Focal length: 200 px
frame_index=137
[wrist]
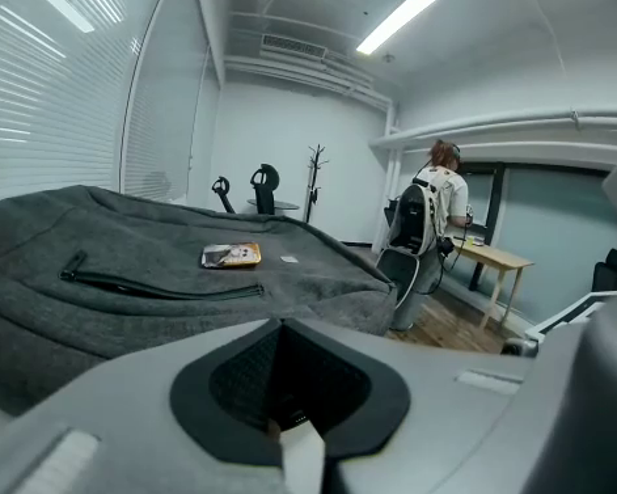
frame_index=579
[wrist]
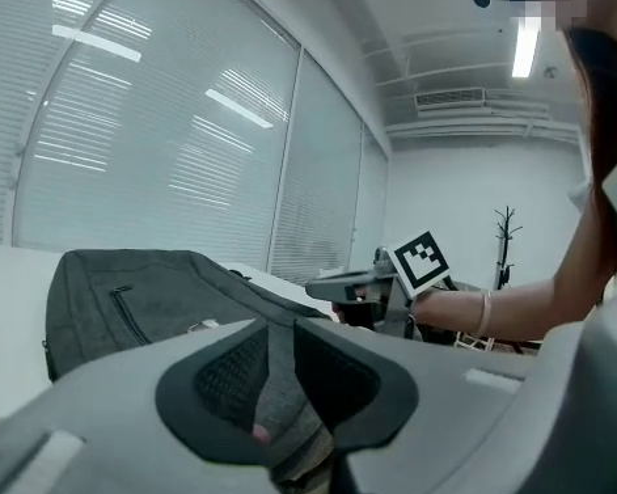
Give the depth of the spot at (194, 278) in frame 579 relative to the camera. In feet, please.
1.2

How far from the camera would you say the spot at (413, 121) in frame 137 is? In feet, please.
9.2

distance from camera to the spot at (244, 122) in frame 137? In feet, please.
8.4

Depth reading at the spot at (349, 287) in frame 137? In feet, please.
0.6

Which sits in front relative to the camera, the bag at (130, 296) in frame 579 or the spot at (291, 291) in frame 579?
bag at (130, 296) in frame 579

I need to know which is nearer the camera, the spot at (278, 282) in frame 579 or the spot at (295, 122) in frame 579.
spot at (278, 282) in frame 579

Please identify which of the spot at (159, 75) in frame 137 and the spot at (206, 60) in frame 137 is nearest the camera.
spot at (159, 75) in frame 137

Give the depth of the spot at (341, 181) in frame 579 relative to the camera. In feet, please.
5.3

